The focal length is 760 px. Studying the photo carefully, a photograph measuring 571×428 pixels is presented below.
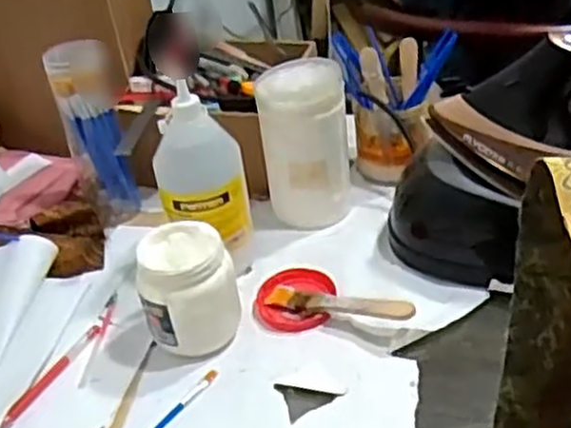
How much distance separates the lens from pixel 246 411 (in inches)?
22.89

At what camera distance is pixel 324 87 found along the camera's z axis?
0.702 meters

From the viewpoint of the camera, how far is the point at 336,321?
65.1 centimetres

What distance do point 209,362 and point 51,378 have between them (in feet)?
0.420

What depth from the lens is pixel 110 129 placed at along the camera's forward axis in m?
0.765

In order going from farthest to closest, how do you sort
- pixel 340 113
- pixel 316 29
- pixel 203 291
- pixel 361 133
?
pixel 316 29, pixel 361 133, pixel 340 113, pixel 203 291

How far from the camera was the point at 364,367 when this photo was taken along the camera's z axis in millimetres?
602

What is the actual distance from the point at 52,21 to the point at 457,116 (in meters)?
0.437

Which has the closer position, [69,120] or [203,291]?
[203,291]

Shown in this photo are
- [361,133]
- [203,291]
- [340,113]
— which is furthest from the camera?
[361,133]

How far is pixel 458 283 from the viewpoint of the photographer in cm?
67.6

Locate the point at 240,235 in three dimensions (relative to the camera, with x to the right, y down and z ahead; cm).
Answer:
(-4.1, 2.0, 69.9)

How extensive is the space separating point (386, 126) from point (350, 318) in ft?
0.744

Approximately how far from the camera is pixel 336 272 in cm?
69.8

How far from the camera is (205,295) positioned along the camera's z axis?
23.41 inches

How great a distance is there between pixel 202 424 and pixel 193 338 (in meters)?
0.071

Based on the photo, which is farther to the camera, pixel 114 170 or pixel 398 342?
pixel 114 170

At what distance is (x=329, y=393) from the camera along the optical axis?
0.588 metres

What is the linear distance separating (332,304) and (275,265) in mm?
95

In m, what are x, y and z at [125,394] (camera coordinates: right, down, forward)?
(-0.126, 0.143, 0.611)

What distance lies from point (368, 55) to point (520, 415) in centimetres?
44.2

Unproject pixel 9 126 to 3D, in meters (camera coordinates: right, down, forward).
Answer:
(-0.320, -0.103, 0.908)
